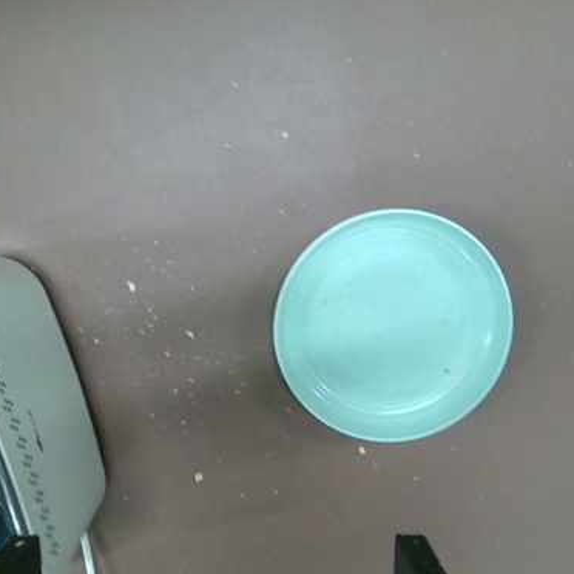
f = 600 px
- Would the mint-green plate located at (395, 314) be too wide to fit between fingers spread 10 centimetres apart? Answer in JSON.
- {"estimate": true}
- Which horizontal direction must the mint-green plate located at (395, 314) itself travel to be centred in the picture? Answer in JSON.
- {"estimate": "left"}
